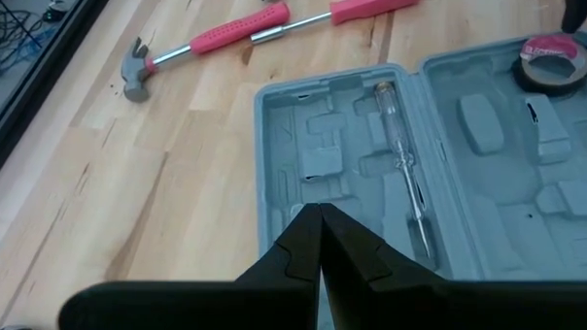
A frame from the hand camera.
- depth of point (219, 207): 25.2 cm
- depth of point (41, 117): 33.9 cm
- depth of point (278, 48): 31.2 cm
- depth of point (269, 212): 23.3 cm
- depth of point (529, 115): 22.4 cm
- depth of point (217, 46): 32.0 cm
